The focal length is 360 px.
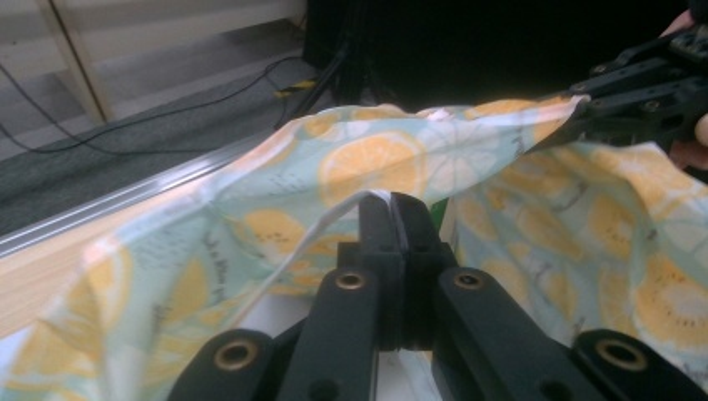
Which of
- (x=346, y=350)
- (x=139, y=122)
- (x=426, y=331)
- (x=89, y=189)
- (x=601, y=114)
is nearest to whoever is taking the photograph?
(x=346, y=350)

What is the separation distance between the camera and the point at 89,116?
1.355 meters

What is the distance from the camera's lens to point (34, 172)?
3.865 feet

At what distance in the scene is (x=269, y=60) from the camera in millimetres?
1810

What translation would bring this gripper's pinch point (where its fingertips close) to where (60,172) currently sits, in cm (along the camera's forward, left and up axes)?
(108.3, 98.7, 10.0)

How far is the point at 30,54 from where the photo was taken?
1.083 metres

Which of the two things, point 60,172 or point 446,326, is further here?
point 60,172

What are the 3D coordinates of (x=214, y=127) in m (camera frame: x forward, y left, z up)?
(1.458, 0.563, 0.294)

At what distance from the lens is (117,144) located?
1312 mm

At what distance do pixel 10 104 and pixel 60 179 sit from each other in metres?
0.422

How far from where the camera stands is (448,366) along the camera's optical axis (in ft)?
0.231

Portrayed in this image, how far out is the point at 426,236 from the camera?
0.277 feet

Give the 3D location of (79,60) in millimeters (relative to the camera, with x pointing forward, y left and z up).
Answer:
(1177, 901, 458)

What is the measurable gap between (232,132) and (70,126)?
56.8cm

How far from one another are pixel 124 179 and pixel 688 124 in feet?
4.644

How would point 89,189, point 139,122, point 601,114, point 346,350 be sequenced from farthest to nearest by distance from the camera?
1. point 139,122
2. point 89,189
3. point 601,114
4. point 346,350

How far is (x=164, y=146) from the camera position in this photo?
135.2 centimetres

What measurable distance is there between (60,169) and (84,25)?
0.470 m

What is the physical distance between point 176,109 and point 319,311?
164.0 centimetres

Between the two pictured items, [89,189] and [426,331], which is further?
[89,189]

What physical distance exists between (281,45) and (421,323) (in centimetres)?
205.6

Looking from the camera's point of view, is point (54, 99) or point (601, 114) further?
point (54, 99)

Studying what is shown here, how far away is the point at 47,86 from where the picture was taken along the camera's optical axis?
1.409m

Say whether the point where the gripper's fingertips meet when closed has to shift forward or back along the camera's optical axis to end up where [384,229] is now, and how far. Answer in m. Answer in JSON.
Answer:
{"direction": "back", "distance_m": 0.025}

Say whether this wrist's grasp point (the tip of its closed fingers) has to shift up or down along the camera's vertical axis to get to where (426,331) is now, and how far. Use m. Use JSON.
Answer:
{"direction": "down", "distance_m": 0.021}

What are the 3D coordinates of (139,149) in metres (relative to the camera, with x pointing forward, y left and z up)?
(1.318, 0.786, 0.187)

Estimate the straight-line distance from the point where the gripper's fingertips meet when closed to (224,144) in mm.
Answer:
1420
